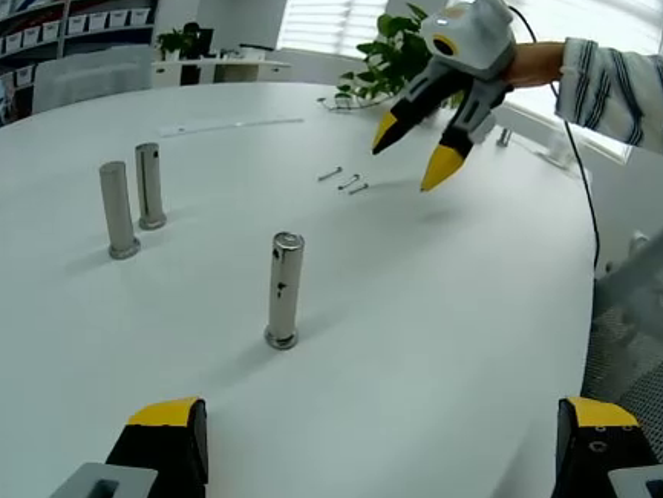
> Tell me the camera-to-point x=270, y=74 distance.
293 centimeters
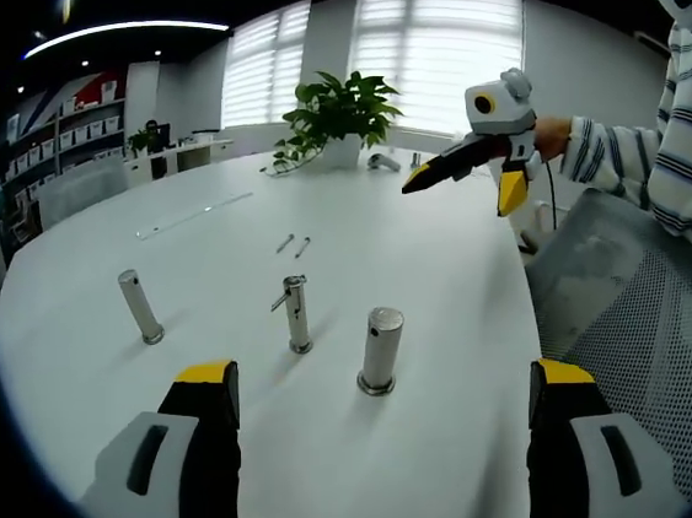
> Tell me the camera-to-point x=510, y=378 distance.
16 centimeters
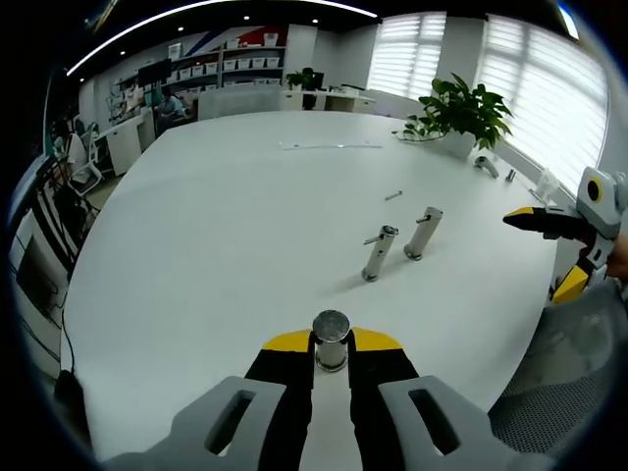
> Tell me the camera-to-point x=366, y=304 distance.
18 centimeters
